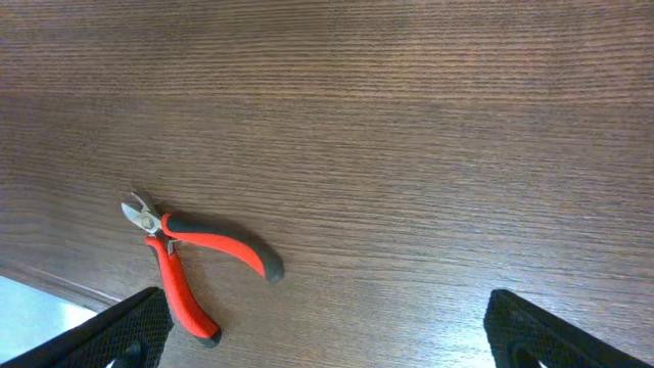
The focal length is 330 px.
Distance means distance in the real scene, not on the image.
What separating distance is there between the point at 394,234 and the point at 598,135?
115mm

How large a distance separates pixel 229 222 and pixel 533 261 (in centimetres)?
17.8

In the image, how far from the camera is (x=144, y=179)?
0.702 ft

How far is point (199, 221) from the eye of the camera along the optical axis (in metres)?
0.212

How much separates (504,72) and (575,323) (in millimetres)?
144

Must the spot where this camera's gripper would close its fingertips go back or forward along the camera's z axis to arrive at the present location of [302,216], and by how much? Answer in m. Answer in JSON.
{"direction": "forward", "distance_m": 0.105}

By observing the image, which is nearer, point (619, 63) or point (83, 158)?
point (619, 63)

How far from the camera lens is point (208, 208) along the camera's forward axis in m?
0.209

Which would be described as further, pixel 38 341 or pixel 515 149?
pixel 38 341

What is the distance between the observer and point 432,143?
0.592 feet

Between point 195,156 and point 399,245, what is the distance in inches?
5.30

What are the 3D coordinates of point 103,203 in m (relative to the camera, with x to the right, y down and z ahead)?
(-0.149, 0.014, 0.223)

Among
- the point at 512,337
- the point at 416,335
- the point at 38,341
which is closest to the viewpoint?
the point at 512,337

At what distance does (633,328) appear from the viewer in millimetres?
178

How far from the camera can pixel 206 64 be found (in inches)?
7.67

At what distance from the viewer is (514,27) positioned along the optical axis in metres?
0.165

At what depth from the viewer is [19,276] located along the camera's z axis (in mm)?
245

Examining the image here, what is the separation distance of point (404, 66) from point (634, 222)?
0.143m

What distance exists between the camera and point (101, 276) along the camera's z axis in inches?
9.16

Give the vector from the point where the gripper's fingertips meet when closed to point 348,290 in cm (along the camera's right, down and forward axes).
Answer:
(1.5, 3.1, 10.8)

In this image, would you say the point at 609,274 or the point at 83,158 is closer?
the point at 609,274

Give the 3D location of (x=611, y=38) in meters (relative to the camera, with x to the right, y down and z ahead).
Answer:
(0.139, -0.070, 0.159)

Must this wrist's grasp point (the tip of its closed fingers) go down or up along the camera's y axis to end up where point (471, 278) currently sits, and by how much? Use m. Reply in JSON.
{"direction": "down", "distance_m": 0.020}

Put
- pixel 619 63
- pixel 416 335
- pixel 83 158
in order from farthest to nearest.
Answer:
pixel 83 158, pixel 416 335, pixel 619 63

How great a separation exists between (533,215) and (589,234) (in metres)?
0.030

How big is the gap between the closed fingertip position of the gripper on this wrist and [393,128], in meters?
0.116

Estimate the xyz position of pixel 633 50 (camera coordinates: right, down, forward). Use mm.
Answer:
(148, -63, 158)
